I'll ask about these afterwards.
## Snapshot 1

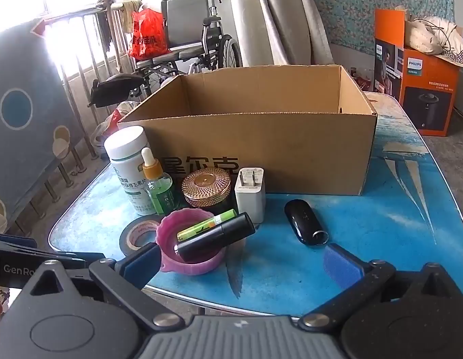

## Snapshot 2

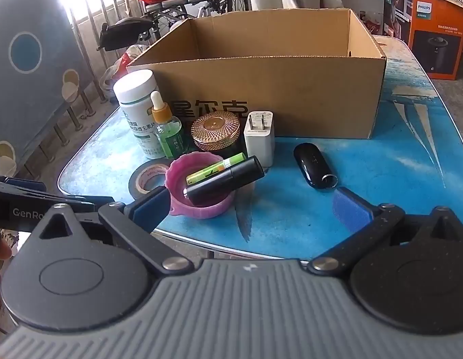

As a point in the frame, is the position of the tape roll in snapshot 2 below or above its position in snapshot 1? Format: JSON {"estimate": "above"}
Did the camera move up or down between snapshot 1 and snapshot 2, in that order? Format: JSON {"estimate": "down"}
